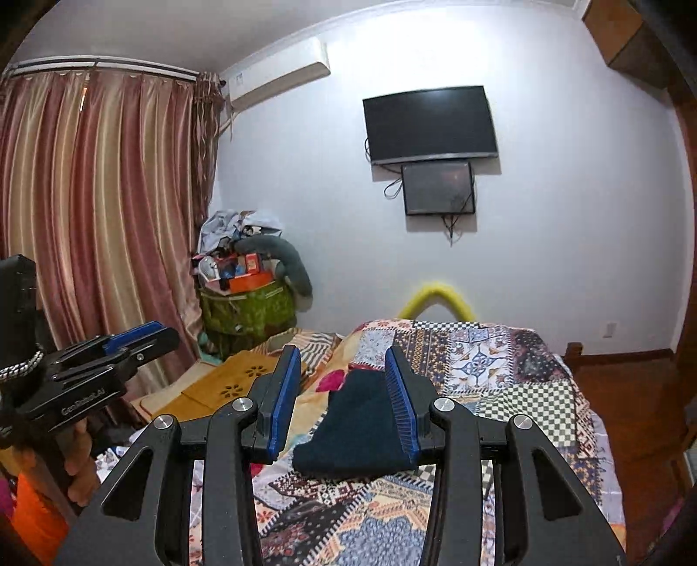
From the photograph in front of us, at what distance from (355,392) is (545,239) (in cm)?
133.4

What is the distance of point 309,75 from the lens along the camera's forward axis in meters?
1.373

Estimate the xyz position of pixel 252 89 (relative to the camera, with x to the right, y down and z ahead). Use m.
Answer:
(-0.632, -1.439, 1.465)

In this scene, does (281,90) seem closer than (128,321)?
No

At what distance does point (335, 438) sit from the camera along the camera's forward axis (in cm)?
47.9

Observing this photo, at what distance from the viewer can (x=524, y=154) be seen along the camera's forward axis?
1072 mm

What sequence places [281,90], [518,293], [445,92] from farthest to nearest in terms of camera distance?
[281,90] > [518,293] > [445,92]

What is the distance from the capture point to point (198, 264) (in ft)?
5.701

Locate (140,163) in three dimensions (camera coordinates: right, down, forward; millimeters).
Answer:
(-1294, -818, 1242)

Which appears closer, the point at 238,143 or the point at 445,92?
the point at 445,92

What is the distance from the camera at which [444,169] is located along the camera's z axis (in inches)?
49.00

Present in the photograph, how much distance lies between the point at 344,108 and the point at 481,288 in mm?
1368

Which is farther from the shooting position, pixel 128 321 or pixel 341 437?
pixel 128 321

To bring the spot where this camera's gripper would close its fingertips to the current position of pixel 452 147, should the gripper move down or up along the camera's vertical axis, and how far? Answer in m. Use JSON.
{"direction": "up", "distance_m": 0.784}

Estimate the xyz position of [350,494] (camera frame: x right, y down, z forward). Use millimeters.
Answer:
(16, 370, 384)

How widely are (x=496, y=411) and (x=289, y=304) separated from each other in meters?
1.568

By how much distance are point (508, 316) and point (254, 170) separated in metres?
1.987

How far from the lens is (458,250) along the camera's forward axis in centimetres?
140.4

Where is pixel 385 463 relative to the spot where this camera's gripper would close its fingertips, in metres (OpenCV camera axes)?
(0.075, 0.263, 0.262)

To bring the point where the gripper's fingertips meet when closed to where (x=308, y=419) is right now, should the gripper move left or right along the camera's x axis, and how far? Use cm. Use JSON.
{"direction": "left", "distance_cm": 8.5}

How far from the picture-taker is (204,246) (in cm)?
178.8

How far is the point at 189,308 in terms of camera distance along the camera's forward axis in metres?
1.677

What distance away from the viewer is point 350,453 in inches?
17.14

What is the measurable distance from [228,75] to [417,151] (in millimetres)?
1656

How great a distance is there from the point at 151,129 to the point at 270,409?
6.890 feet

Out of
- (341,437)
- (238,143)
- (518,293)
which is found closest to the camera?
(341,437)

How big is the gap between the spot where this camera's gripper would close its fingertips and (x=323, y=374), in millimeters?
764
